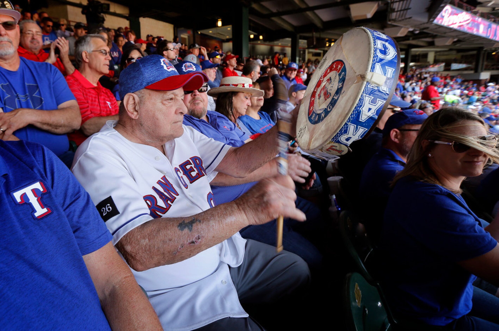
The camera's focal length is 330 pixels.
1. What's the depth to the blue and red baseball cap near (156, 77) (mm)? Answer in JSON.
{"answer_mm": 1014}
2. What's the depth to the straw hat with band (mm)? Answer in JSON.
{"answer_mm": 2155}
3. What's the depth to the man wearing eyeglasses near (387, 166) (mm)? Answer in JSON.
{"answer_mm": 1498}
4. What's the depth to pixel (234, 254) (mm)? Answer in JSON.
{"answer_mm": 1115}
